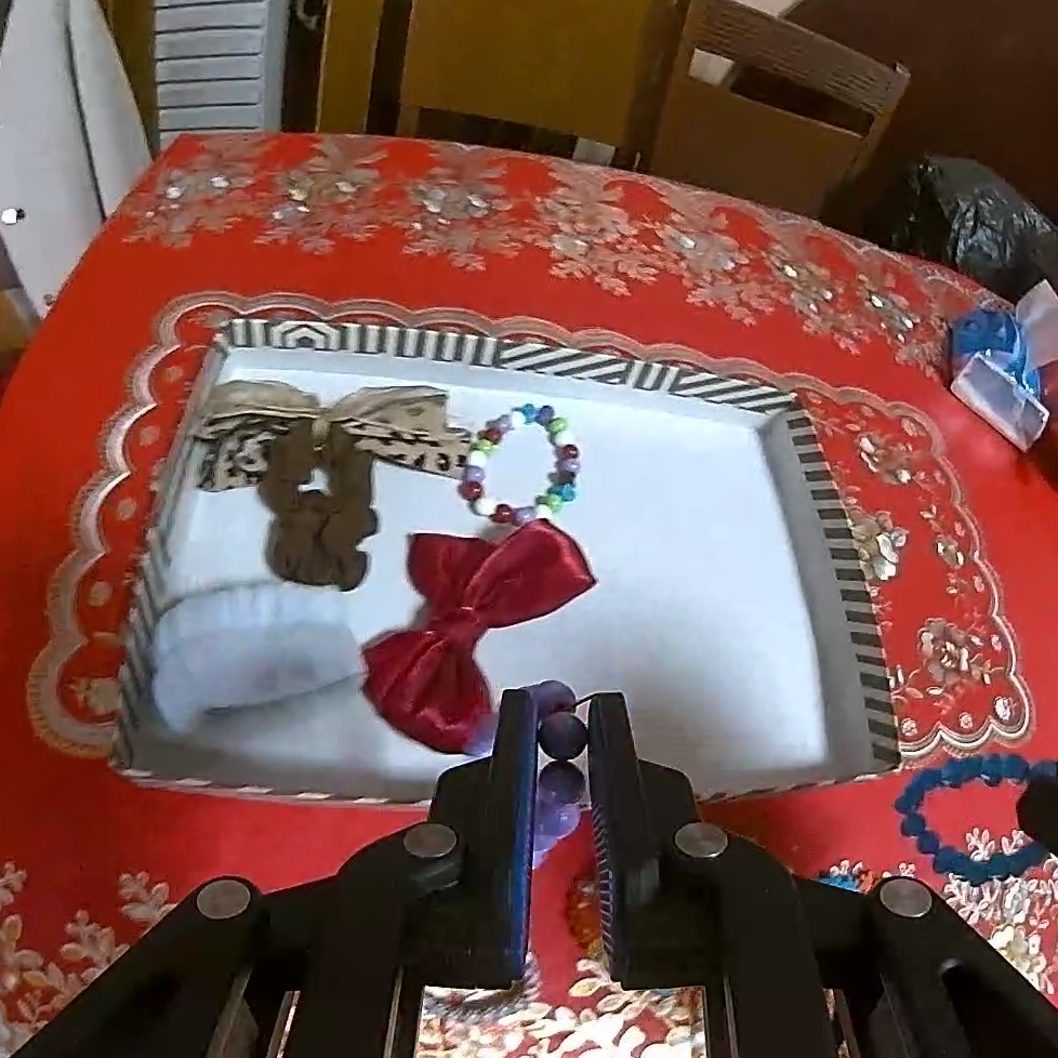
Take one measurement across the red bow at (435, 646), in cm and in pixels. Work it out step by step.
Physical size ≈ 10.2 cm
Endpoints: (382, 715), (532, 522)
Size in pixels = √((532 - 382)² + (715 - 522)²) = 244 px
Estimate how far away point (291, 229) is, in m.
0.394
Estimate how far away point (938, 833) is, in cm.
29.7
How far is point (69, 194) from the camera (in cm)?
52.5
